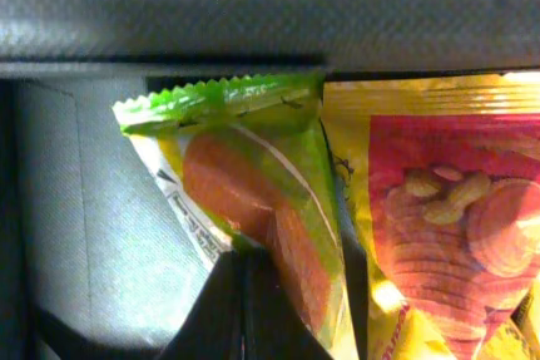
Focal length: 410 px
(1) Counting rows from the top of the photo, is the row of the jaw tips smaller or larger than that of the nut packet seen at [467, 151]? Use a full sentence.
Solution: The row number is larger for the jaw tips.
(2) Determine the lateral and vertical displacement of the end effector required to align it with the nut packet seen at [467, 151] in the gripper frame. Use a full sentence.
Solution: In the gripper's own frame, pointing the fingers straight at the nut packet seen at [467, 151] calls for a shift of 5.2 cm right and 3.0 cm up.
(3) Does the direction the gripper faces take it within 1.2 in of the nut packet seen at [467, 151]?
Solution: no
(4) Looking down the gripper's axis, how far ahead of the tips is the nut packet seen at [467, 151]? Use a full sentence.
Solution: Projected onto the approach axis, the distance from the fingertips to the nut packet seen at [467, 151] comes to 0.9 cm.
